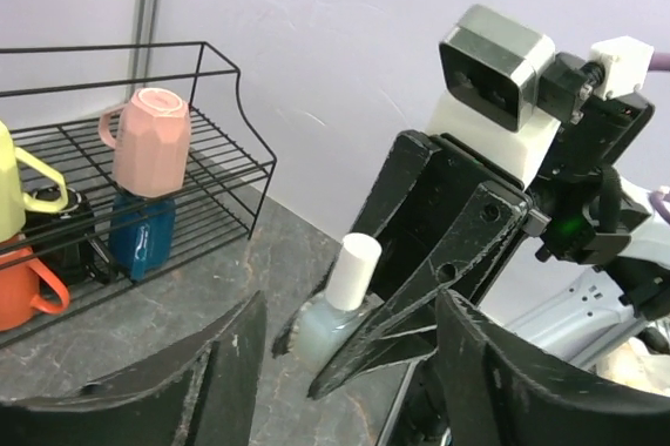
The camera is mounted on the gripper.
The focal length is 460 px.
If the robot picked up the orange mug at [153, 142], it would carry it to the white cap at [356, 263] by moving it to the right in the frame.
The translation of the orange mug at [153, 142] that puts it where the white-capped bottle at [335, 312] is, in camera coordinates, is 0.219 meters right, 0.144 meters down and 0.316 meters back.
Sliding the white cap at [356, 263] over to the orange mug would move it in the image in this vertical direction: up.
Judged by distance to the camera, the white cap at [356, 263] versus the orange mug is closer.
